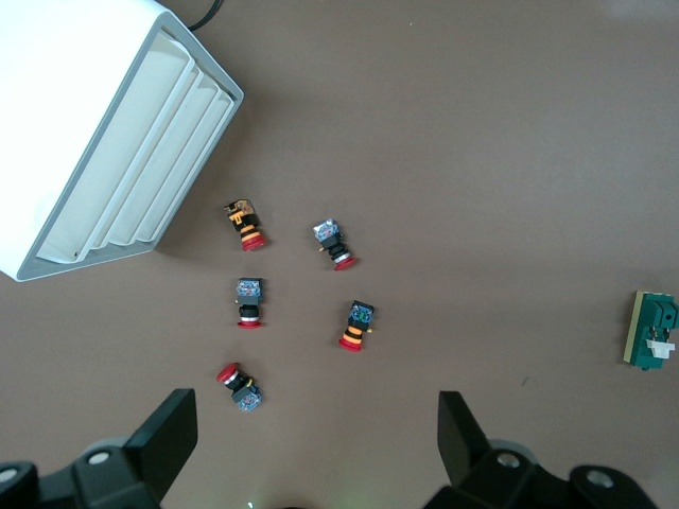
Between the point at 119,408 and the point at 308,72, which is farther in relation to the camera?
the point at 119,408

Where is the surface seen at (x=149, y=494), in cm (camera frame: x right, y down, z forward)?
(-4.2, 5.1, 8.8)

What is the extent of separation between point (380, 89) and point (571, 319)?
0.484m

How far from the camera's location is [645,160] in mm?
642

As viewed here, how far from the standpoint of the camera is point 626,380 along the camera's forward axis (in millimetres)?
690

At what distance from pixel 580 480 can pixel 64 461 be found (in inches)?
34.23

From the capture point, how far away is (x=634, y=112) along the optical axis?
2.072 ft

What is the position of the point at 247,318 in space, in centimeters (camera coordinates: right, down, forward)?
(-14.9, 9.3, 64.2)

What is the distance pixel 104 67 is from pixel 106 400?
56.5 cm

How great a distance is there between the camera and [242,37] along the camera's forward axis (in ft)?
2.017

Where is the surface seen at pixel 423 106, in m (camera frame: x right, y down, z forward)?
(0.124, -0.234, 0.629)

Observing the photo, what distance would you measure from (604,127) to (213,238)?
0.637 metres

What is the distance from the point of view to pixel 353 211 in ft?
2.134

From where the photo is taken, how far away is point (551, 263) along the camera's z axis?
66.3 centimetres

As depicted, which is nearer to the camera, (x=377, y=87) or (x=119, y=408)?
(x=377, y=87)

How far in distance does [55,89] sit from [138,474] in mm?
374

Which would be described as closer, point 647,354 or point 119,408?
point 647,354

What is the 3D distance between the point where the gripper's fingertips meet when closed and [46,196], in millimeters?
347

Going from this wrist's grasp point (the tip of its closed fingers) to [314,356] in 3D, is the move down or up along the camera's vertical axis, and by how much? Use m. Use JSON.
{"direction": "down", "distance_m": 0.100}

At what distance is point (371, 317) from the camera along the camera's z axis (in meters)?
0.673

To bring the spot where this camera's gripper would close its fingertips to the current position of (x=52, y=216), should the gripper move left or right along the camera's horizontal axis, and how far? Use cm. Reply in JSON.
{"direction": "left", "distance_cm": 25.6}

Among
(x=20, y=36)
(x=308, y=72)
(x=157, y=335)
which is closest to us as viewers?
(x=20, y=36)

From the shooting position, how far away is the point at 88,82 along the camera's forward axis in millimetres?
354

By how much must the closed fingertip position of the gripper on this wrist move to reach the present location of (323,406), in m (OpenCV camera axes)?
(-0.023, 0.188, 0.530)

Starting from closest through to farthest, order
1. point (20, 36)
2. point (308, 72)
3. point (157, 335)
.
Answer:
point (20, 36)
point (308, 72)
point (157, 335)

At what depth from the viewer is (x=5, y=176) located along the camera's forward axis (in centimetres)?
36.4

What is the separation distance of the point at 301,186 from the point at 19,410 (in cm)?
61.5
